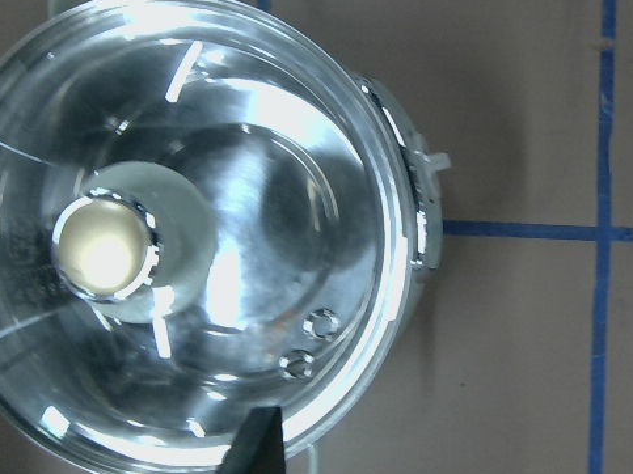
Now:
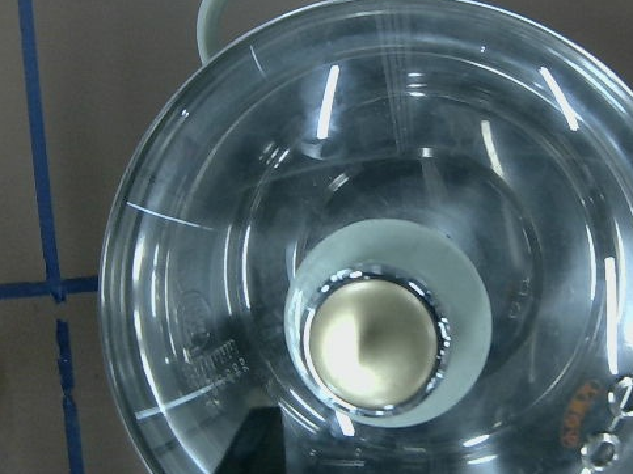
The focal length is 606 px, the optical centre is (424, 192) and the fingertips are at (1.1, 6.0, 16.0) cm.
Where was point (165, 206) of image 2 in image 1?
[11, 135]
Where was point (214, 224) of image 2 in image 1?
[58, 161]
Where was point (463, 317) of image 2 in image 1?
[193, 245]
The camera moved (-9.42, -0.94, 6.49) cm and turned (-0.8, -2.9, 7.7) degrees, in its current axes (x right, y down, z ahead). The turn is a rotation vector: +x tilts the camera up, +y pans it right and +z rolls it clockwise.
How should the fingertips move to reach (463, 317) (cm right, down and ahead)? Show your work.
In image 1: (193, 245)
Lens distortion: small
Corrected for the turn = (193, 245) rotated by (0.8, 2.9, -7.7) degrees = (236, 264)
Shift in x = 236 − 463 = -227 px
Pixels from centre = 236 − 424 = -188 px
Depth = (focal length × move right − pixels from centre × move ahead) / shift = (606 × (-9.42) − (-188) × 6.49) / (-227) = (-5708.52 − (-1220.12)) / (-227) = -4488.4 / (-227) = 19.8 cm
Right of the camera = (x − centre x) × depth / focal length = (463 − 424) × 19.8 / 606 = 1.3 cm
Down from the camera = (y − centre y) × depth / focal length = (317 − 192) × 19.8 / 606 = 4.1 cm
Offset = (right, down, depth) − fingertips = (1.3, 4.1, 19.8) − (1.1, 6.0, 16.0) = (0.2, -1.9, 3.8) cm
Between the fingers? no
